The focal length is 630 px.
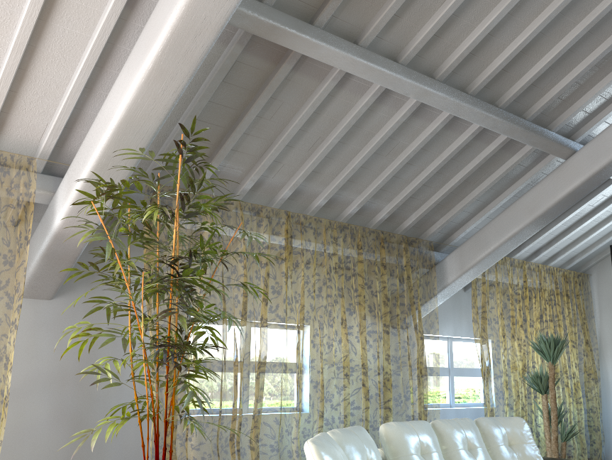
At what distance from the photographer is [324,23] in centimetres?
435

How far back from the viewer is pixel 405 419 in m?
11.2

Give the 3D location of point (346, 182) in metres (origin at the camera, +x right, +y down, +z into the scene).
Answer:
(0.39, -0.45, 6.04)

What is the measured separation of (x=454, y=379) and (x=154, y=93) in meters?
6.28

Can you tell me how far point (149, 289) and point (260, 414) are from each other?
8682 millimetres

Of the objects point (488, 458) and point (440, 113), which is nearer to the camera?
point (488, 458)

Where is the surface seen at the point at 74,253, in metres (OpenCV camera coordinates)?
(-1.79, 0.18, 4.85)

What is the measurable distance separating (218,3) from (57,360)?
336cm

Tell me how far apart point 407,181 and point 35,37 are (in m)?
3.68

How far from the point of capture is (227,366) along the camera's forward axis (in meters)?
10.3

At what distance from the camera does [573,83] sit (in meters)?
5.64

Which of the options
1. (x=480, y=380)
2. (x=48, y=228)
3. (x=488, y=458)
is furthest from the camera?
(x=480, y=380)

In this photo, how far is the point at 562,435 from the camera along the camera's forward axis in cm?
628

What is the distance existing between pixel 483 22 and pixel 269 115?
1.80 metres

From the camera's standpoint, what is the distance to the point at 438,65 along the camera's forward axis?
5.08m

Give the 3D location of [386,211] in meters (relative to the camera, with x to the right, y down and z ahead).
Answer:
(0.83, -0.20, 6.56)

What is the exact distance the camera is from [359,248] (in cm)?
1595

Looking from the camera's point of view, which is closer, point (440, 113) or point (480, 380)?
point (440, 113)

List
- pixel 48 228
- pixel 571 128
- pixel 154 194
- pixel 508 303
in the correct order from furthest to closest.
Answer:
pixel 154 194, pixel 508 303, pixel 571 128, pixel 48 228

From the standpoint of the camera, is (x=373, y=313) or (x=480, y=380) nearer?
(x=480, y=380)

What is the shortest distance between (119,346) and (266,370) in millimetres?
4939

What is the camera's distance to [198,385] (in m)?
9.62

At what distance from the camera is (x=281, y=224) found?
10.9 m
